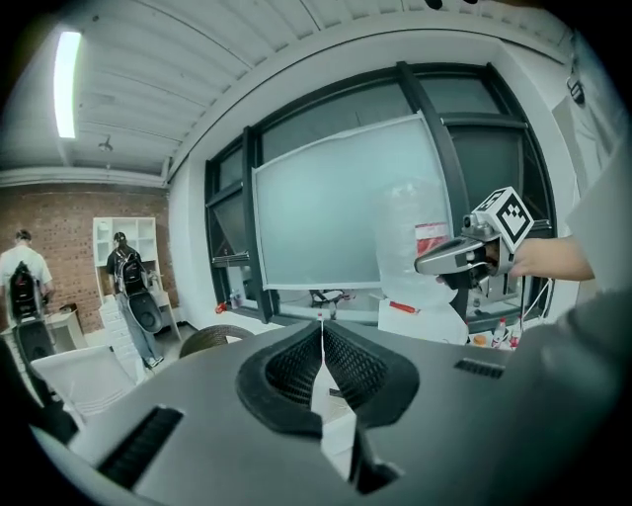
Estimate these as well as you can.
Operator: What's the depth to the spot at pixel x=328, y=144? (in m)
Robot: About 1.094 meters.
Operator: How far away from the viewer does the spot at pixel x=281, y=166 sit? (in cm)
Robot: I'd say 129.8 centimeters.
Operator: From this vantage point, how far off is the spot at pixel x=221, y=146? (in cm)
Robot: Approximately 156.7 centimeters.
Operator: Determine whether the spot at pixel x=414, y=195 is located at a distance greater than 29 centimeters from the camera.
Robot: yes
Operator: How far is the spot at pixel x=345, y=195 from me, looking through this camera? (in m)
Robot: That's 1.095 meters.
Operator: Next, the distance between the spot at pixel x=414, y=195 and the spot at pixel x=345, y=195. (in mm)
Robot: Best guess: 756 millimeters.
